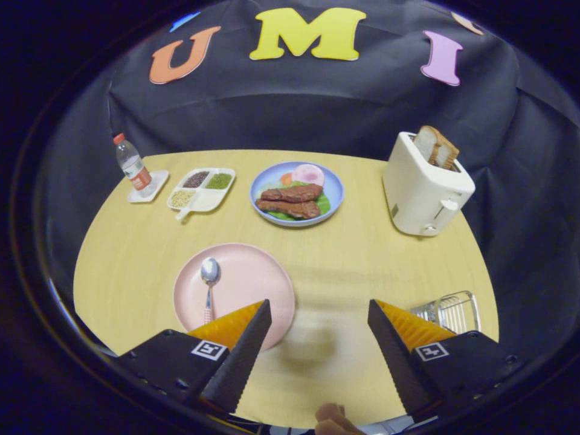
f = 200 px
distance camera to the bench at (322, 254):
0.348 m
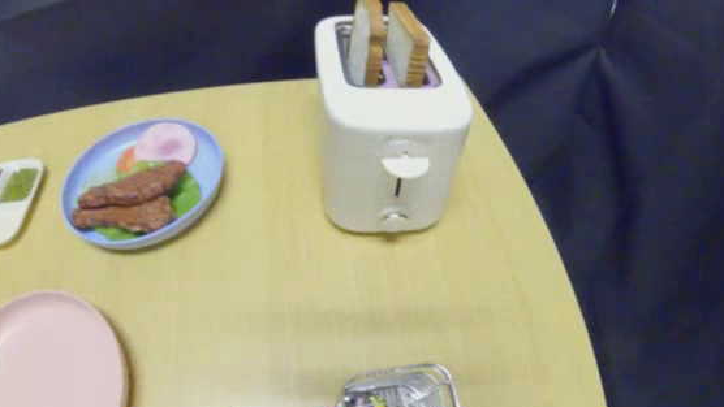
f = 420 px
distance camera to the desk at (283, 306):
0.384 m
